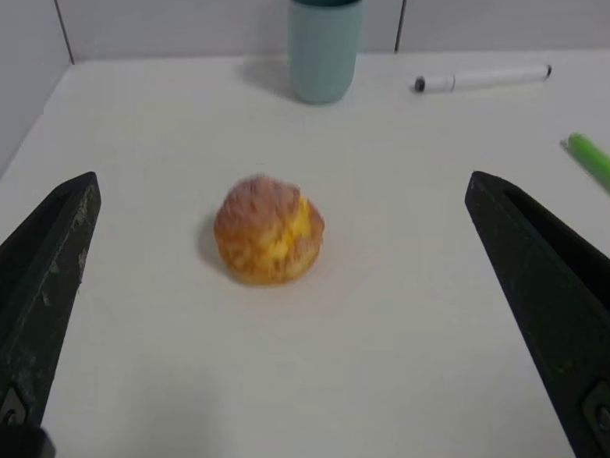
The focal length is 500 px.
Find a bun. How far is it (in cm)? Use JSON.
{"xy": [267, 239], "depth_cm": 33.3}
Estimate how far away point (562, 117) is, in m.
0.495
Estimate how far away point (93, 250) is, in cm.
39.4
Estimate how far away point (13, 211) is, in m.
0.432
